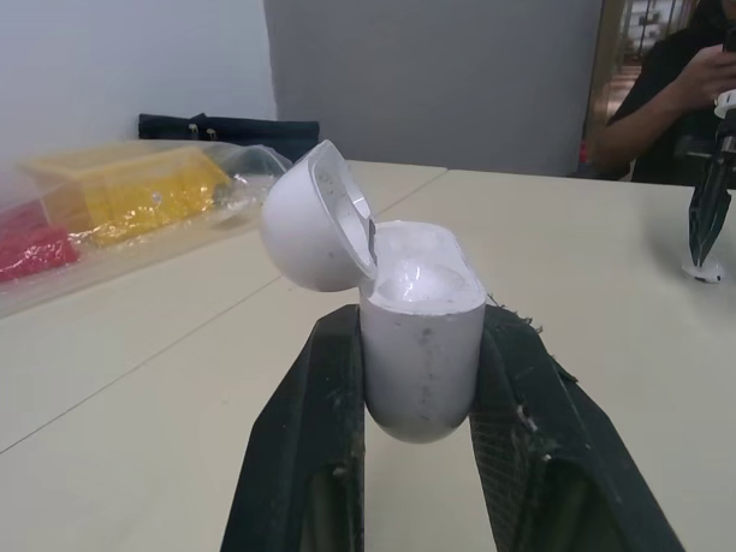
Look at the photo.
Is distance camera to the spot at pixel (21, 261) smaller than 16 centimeters? Reply YES or NO. -> NO
Estimate depth: the spot at pixel (25, 333). (in centimeters) Number only. -> 32
Which is closer to where the photo was taken from, the spot at pixel (408, 438) or the spot at pixel (660, 304)? -> spot at pixel (408, 438)
